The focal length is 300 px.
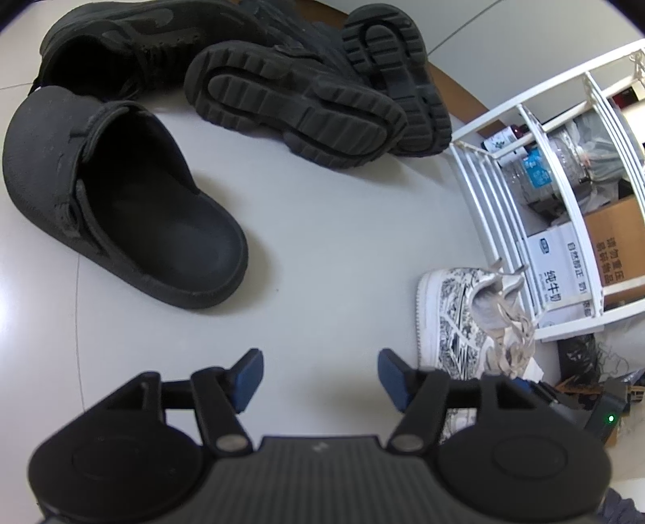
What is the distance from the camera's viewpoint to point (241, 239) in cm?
24.4

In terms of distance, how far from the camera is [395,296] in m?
0.380

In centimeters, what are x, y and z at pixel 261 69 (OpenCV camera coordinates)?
(-5.7, -21.6, 23.5)

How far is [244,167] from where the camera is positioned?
1.008 ft

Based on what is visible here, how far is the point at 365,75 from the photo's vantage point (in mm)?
327

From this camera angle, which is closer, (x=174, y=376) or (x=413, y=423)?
(x=413, y=423)

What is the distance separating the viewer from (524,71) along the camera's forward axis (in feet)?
1.464

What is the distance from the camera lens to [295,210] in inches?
12.97

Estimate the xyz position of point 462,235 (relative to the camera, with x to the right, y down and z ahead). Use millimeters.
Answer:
(273, -95, 510)

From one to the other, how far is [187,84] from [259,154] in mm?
123

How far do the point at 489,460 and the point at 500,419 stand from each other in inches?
0.67

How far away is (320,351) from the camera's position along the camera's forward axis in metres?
0.307

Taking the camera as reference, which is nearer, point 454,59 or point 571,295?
point 454,59

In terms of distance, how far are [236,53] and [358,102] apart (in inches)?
5.42

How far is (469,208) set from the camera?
55.0cm

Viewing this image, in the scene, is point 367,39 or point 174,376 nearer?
point 174,376

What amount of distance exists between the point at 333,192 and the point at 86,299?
0.997 feet

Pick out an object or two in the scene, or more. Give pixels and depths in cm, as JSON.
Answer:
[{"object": "black clog", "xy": [120, 193], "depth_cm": 21.2}, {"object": "chunky-soled shoes", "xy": [298, 105], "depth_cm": 27.7}]
